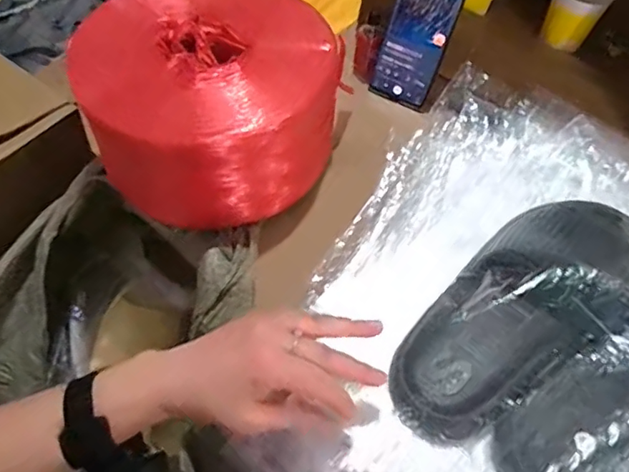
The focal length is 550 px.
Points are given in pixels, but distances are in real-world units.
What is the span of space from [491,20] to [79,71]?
1.802 feet

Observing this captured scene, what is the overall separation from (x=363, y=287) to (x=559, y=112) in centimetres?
31.8

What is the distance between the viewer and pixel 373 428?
43.6 centimetres

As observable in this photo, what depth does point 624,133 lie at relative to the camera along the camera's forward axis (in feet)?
2.048

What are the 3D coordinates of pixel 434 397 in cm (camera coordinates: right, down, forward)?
(8.8, 11.8, 43.1)

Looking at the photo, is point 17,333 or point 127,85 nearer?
point 127,85

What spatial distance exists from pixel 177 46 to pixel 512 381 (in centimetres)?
40.6

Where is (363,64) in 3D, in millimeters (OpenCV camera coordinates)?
(60, -218, 677)

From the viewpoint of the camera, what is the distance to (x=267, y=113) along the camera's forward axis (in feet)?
1.555

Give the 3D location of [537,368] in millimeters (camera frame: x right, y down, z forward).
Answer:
(162, 95, 425)

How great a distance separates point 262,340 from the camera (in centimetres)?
41.0

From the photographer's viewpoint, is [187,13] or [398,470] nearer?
[398,470]

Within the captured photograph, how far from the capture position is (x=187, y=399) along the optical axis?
0.407 metres

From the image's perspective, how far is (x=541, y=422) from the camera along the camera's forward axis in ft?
1.361

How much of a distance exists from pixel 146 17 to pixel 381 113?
314mm

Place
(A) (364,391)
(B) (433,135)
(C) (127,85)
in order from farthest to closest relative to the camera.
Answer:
(B) (433,135), (C) (127,85), (A) (364,391)

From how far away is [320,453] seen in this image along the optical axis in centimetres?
43.3

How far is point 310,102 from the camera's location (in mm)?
486

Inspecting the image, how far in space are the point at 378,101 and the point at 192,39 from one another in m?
0.283

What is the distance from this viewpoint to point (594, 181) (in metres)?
0.563

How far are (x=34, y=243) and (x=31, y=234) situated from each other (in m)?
0.012

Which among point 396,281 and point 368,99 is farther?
point 368,99

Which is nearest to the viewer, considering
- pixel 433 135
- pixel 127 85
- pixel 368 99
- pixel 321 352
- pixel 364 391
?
pixel 321 352
